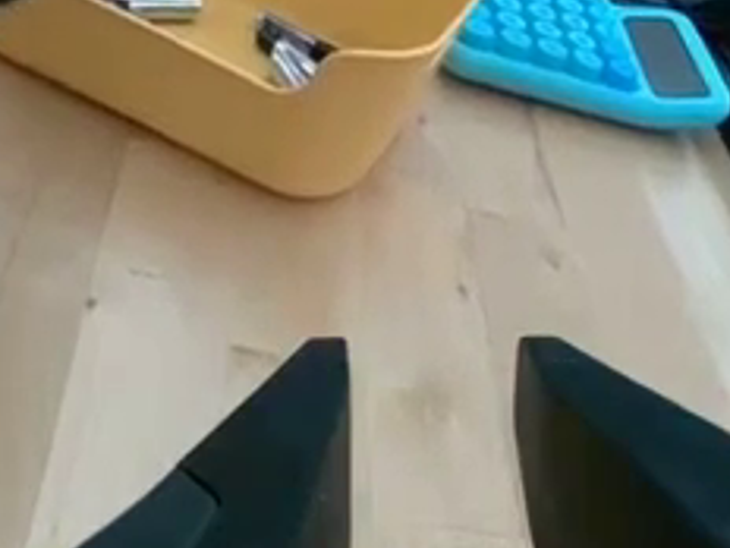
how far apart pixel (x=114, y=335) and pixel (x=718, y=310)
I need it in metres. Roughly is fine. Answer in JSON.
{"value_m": 0.25}

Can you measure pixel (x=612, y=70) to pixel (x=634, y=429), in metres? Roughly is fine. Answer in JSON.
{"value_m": 0.45}

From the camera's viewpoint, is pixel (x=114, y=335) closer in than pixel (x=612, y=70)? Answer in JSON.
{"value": true}

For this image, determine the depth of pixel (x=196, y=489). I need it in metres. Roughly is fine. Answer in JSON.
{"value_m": 0.07}

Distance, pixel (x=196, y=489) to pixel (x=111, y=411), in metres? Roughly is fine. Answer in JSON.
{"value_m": 0.24}

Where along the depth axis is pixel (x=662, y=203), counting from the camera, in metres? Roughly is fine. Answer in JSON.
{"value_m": 0.48}

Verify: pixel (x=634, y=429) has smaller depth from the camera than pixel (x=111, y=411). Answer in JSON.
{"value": true}

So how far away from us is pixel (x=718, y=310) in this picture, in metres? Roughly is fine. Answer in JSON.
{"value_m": 0.43}

